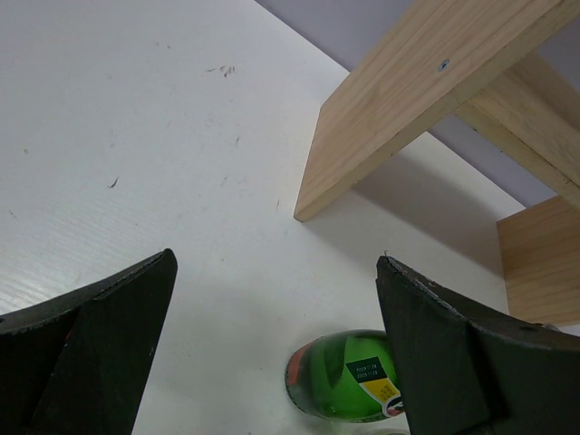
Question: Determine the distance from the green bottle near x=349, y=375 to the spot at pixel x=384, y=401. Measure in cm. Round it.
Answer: Roughly 3 centimeters.

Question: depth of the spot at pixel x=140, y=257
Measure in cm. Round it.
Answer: Roughly 30 centimeters.

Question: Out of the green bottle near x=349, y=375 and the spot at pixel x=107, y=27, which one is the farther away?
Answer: The spot at pixel x=107, y=27.

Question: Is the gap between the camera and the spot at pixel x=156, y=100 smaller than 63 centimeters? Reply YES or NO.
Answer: YES.

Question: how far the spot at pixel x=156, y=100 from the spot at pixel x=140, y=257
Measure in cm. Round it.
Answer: Roughly 17 centimeters.

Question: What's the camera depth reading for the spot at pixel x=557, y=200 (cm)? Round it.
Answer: Roughly 54 centimeters.

